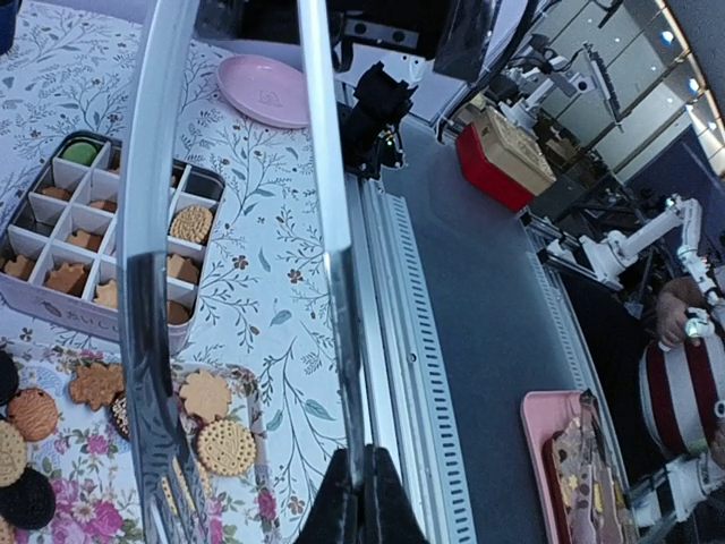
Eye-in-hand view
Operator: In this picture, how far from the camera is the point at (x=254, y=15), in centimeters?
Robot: 15.4
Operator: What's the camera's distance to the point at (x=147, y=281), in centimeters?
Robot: 6.5
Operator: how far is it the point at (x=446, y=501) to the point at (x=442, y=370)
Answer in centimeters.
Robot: 16.1
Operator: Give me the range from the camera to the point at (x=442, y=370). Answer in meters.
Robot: 0.455
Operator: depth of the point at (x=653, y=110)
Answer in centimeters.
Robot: 348.0
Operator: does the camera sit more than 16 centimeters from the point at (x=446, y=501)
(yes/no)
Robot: Yes
